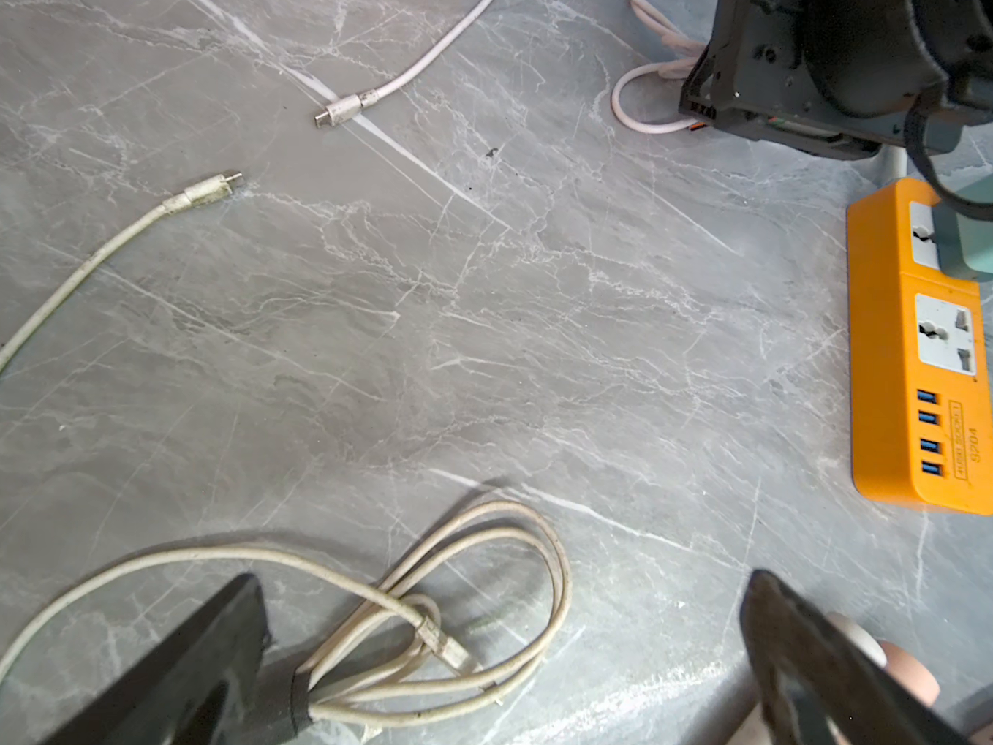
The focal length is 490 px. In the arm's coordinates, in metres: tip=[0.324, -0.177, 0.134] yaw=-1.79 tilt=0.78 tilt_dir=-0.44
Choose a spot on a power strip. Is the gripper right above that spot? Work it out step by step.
Power strip: pixel (924, 436)
Where the gripper would land: (449, 534)
Offset right in the image: about 0.217 m
Offset up in the image: about 0.037 m
Image right, in the arm's axes = (cos(yaw), sin(yaw)) = (cos(-1.79), sin(-1.79)) = (-0.217, -0.976)
Image up, in the arm's axes = (-sin(yaw), cos(yaw)) = (0.976, -0.217)
Move = offset right * image right + offset up * image up = 0.217 * (-0.217, -0.976) + 0.037 * (0.976, -0.217) = (-0.011, -0.220) m
Target = tip + move = (0.324, -0.177) + (-0.011, -0.220) = (0.313, -0.397) m
Distance to move = sqrt((-0.011)^2 + (-0.220)^2) = 0.220 m
Lined up (within 0.02 m)? 0.220 >= 0.02, so no
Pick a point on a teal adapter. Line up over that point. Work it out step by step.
Teal adapter: pixel (983, 250)
Where the gripper would land: (449, 534)
Offset right in the image: about 0.245 m
Offset up in the image: about 0.117 m
Image right, in the arm's axes = (cos(yaw), sin(yaw)) = (cos(-1.79), sin(-1.79)) = (-0.217, -0.976)
Image up, in the arm's axes = (-sin(yaw), cos(yaw)) = (0.976, -0.217)
Move = offset right * image right + offset up * image up = 0.245 * (-0.217, -0.976) + 0.117 * (0.976, -0.217) = (0.061, -0.265) m
Target = tip + move = (0.324, -0.177) + (0.061, -0.265) = (0.385, -0.442) m
Distance to move = sqrt(0.061^2 + (-0.265)^2) = 0.272 m
Lined up before the move (within 0.02 m)? 0.272 >= 0.02, so no
